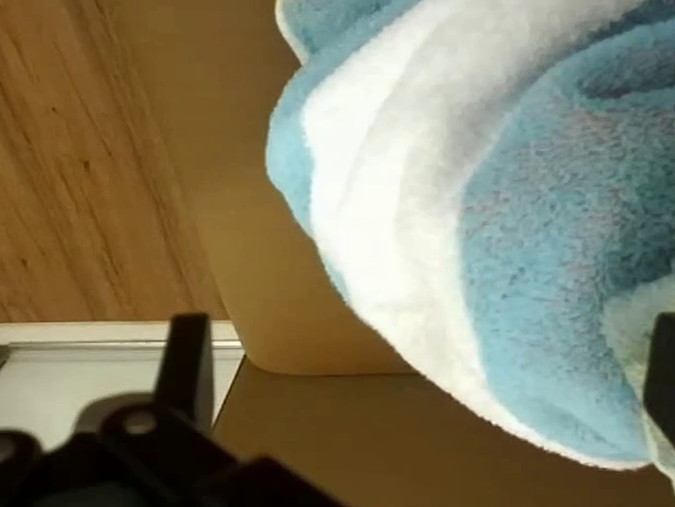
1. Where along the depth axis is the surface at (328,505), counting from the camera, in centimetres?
I'd estimate 9.1 cm.
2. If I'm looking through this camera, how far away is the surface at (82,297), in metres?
Estimated at 1.224 m.
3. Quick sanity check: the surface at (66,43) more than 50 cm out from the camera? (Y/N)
Y
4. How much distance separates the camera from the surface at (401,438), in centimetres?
46.2 cm, roughly.
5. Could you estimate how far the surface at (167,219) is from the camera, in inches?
It's 43.1 in away.
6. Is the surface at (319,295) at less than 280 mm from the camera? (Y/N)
N
